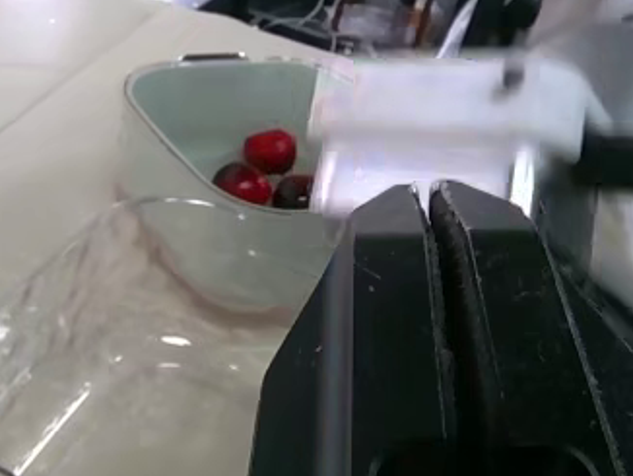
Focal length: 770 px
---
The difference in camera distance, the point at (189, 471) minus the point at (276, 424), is 0.238 m.
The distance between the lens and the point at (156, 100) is 0.416 m.
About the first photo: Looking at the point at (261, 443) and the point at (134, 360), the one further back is the point at (134, 360).
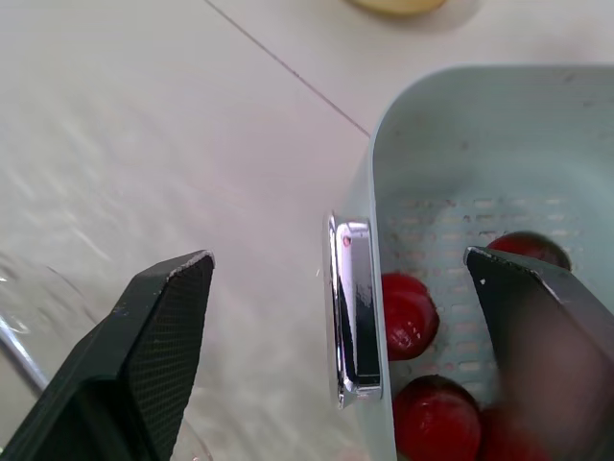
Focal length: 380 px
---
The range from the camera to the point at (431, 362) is 0.146 m.
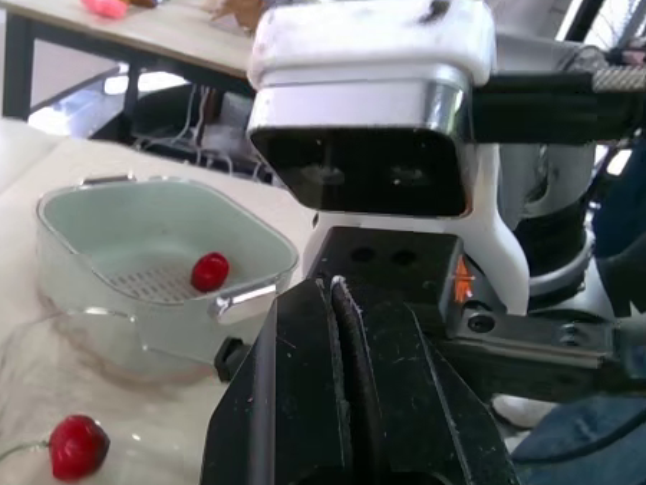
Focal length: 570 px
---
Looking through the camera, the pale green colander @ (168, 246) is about 0.457 m away.
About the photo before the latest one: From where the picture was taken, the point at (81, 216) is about 0.162 m away.
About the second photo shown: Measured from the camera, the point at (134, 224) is 0.162 m away.
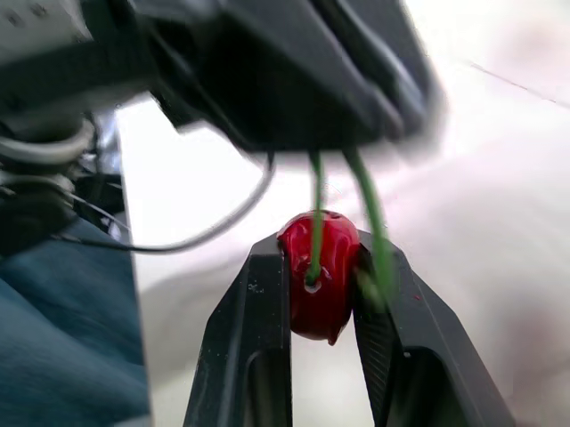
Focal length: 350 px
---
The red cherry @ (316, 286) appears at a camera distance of 0.075 m.
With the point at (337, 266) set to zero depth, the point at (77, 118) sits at 0.133 m.
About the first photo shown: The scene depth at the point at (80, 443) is 0.301 m.
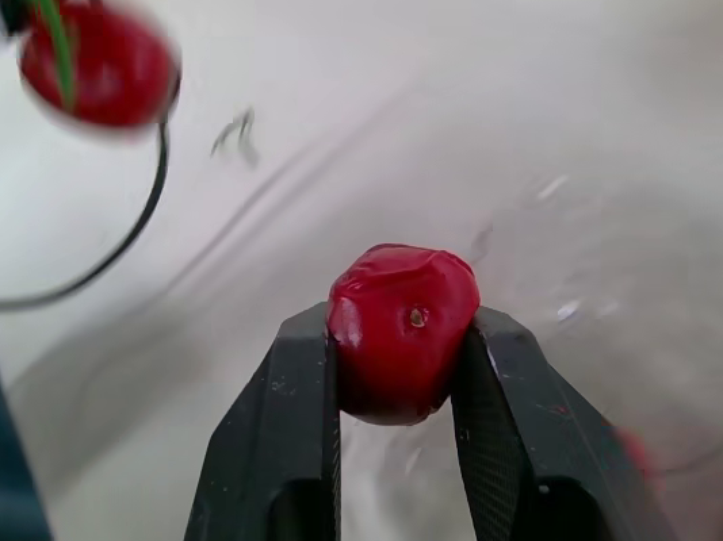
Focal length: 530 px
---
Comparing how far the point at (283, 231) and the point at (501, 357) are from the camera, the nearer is the point at (501, 357).
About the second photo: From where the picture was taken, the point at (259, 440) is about 0.141 m away.
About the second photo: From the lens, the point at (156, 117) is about 0.178 m away.
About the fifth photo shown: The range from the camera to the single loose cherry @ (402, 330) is 0.077 m.
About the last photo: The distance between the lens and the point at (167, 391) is 0.272 m.
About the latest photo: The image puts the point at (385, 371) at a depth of 0.077 m.
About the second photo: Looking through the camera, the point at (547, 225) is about 0.172 m away.
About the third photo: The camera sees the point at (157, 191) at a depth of 0.433 m.
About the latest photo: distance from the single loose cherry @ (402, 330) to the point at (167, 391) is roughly 0.229 m
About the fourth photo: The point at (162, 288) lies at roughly 0.242 m from the camera.
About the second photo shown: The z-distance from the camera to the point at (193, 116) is 0.179 m.
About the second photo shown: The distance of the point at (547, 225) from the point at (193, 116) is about 0.173 m.
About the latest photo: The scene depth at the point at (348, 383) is 0.079 m.
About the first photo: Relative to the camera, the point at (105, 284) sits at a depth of 0.333 m.
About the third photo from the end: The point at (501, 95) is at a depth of 0.104 m.
